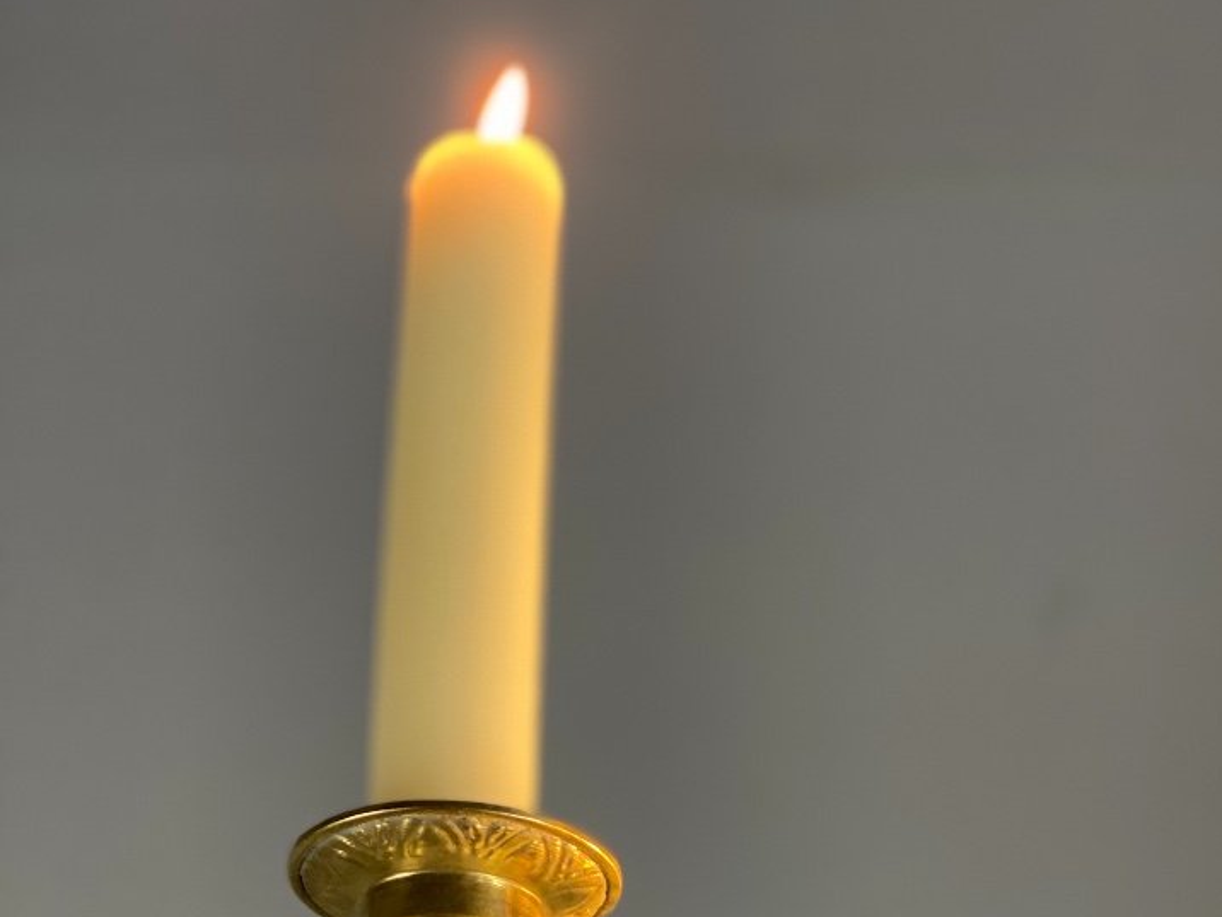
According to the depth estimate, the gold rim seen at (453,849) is 51.3 centimeters from the camera.
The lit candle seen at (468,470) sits 51.8 centimeters from the camera.
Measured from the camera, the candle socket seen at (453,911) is 51.6 centimeters away.
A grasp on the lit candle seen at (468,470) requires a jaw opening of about 2.2 centimeters.
